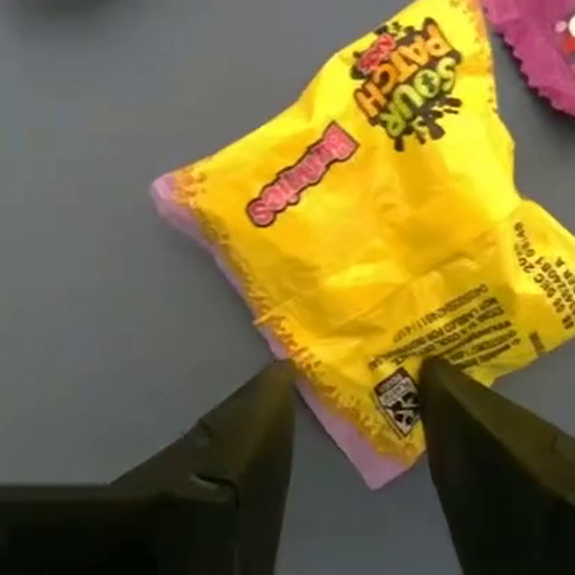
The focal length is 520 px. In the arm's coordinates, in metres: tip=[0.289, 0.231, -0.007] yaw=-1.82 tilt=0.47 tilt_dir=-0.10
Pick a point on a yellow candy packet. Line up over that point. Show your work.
Yellow candy packet: at (398, 264)
Going straight down, the gripper lands at: (365, 377)
Error right in the picture ≈ 0.006 m
Error up in the picture ≈ 0.022 m
Picture right, in the arm's axes = (cos(yaw), sin(yaw)) = (cos(-1.82), sin(-1.82)) = (-0.247, -0.969)
Picture up, in the arm's axes = (-sin(yaw), cos(yaw)) = (0.969, -0.247)
Move = error right · picture right + error up · picture up = 0.006 · (-0.247, -0.969) + 0.022 · (0.969, -0.247) = (0.020, -0.011) m
New position = tip + move = (0.289, 0.231) + (0.020, -0.011) = (0.309, 0.220) m
Length of the move = √(0.020² + (-0.011)²) = 0.023 m
Lined up before moving (within 0.02 m)? 0.023 ≥ 0.02, so no
